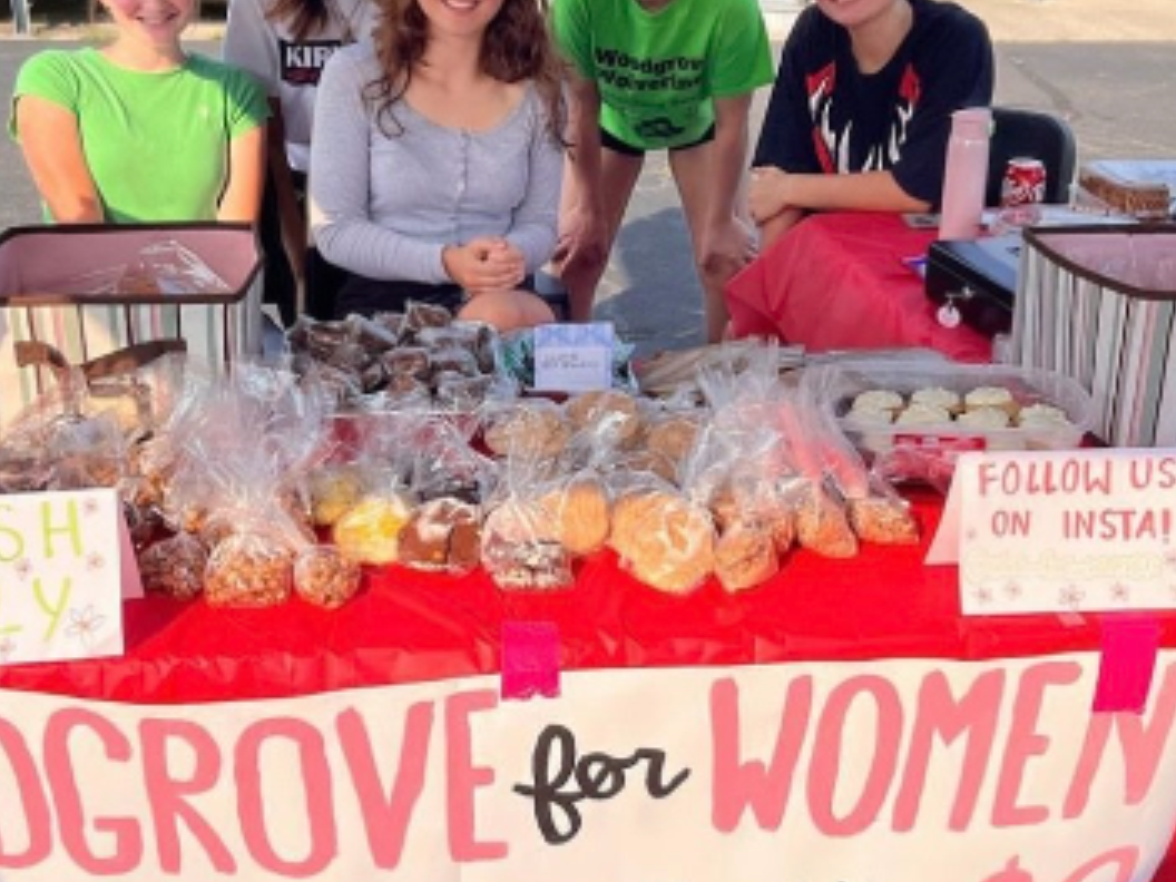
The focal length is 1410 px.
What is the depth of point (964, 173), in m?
2.777
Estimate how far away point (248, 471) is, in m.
1.700
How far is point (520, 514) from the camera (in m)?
1.669
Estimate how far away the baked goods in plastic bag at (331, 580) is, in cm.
162.1
